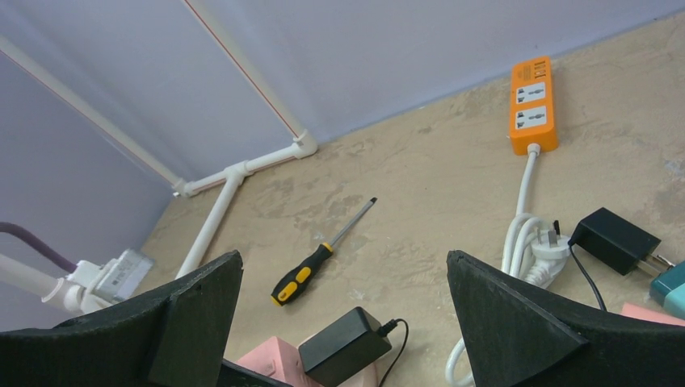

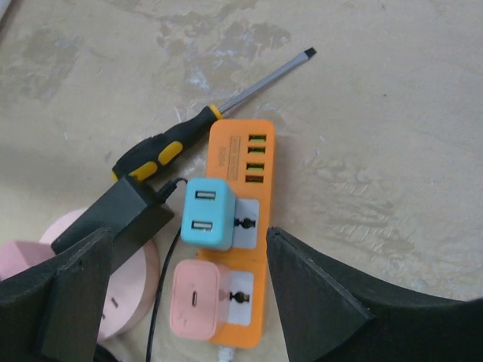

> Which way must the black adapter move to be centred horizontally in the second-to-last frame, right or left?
left
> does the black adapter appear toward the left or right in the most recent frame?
left
